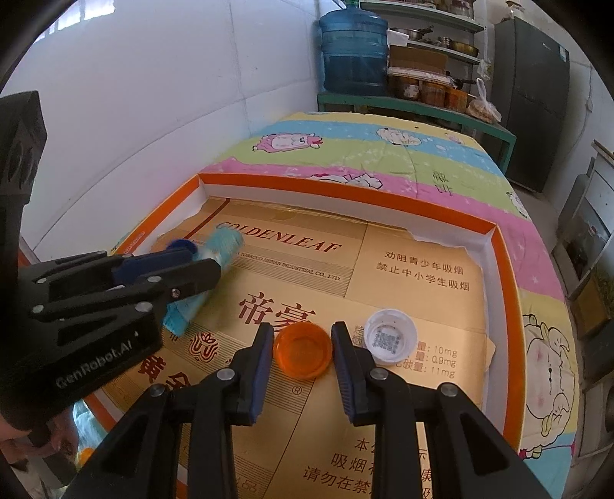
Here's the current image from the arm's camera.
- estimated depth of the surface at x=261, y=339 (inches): 4.0
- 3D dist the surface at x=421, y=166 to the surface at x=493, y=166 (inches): 7.7
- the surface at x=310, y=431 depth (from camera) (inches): 3.9
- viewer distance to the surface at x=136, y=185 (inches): 9.2
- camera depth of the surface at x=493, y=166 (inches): 12.1
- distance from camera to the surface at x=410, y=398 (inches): 2.4
